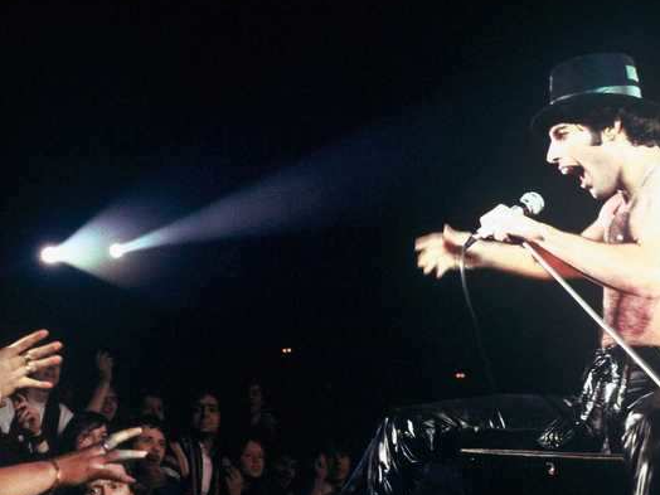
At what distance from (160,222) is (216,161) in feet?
3.24

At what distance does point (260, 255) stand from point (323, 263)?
2.46 feet

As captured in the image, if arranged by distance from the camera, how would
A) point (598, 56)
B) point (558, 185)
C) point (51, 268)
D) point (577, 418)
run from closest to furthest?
1. point (577, 418)
2. point (598, 56)
3. point (558, 185)
4. point (51, 268)

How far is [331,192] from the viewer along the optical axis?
7363 mm

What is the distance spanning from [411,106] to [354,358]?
364 centimetres

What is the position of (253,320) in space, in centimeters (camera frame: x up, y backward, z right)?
(-89, -842, -93)

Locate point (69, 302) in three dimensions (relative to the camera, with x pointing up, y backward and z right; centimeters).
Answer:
(-55, -676, -258)

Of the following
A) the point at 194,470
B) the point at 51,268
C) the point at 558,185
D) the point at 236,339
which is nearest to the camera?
the point at 194,470

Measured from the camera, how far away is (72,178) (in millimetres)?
6334

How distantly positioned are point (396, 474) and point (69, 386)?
3.12m

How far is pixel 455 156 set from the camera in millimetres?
6278

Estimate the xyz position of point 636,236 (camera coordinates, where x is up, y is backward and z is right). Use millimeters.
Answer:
(40, -2534, 1097)

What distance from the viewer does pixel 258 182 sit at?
7.38 m

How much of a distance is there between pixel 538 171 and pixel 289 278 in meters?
3.53

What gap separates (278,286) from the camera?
27.4ft

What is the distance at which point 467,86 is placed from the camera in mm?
5752

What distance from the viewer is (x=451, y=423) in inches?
100

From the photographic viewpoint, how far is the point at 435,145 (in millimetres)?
6342

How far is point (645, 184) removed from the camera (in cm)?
263

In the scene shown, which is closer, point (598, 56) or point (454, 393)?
point (598, 56)

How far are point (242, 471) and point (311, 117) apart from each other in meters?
3.41

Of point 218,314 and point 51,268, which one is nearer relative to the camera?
point 51,268

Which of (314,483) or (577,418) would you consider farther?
(314,483)
